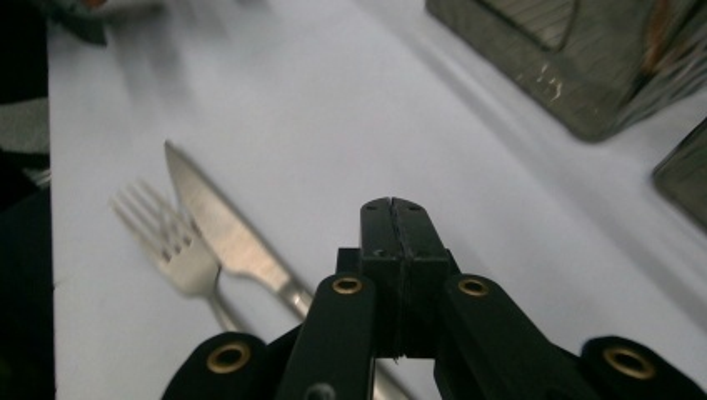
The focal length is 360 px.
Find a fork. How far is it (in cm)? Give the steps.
Location: (170, 240)
Edge pixels: (165, 274), (203, 242)
Span in pixels = sqrt((203 - 165)^2 + (274 - 242)^2) = 50 px
Real span ≈ 2.3 cm
Distance = focal length * real span / span in pixels = 360 * 2.3 / 50 = 16.6 cm
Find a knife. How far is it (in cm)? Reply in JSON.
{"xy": [249, 260], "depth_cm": 16.7}
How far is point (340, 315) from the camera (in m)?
0.060
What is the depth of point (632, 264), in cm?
14.3
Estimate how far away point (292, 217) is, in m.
0.180
